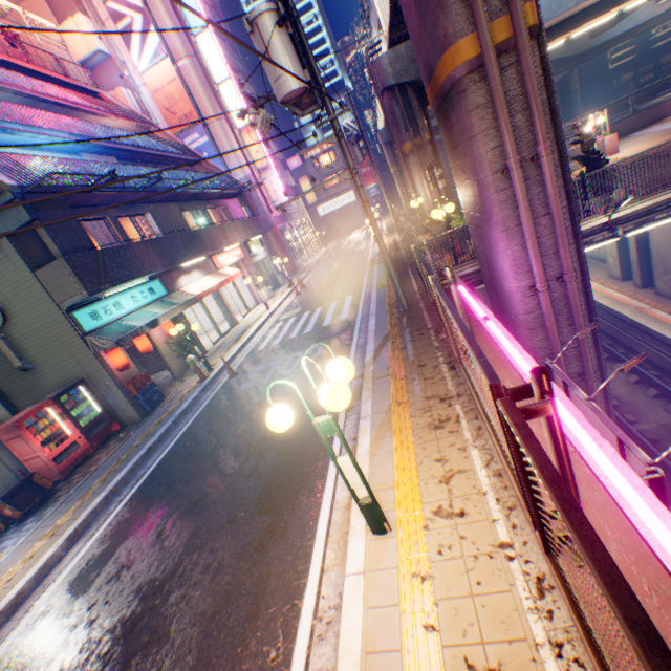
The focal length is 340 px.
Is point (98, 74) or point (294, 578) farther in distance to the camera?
point (98, 74)

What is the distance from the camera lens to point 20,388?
11.5 m

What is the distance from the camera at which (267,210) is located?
29594 mm

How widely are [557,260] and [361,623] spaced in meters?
7.40

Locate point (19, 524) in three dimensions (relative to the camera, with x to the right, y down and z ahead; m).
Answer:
(-7.67, 4.59, 8.14)

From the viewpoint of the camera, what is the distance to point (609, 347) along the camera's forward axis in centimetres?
1530

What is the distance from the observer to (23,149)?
1279cm

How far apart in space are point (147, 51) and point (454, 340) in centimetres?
3306

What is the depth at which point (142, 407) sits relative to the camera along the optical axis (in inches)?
458

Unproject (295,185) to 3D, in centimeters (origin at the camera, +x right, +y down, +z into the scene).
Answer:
(-502, -1871, 4172)

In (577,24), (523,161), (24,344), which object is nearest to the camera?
(523,161)

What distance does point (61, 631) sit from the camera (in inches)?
191

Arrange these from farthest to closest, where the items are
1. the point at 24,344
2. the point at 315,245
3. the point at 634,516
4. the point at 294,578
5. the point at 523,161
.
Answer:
1. the point at 315,245
2. the point at 24,344
3. the point at 523,161
4. the point at 294,578
5. the point at 634,516

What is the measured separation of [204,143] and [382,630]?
31.5 metres

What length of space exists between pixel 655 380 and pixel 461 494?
45.3 ft

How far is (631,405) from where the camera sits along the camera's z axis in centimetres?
1260

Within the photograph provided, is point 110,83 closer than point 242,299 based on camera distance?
No

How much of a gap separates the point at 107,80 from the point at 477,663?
38.2 metres

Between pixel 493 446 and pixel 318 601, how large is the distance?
2.74 metres

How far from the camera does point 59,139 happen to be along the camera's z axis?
43.4ft

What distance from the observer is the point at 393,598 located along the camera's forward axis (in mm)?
3219

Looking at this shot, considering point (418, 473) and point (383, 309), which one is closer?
point (418, 473)

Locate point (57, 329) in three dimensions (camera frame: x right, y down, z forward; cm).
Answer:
(-862, -18, 1039)
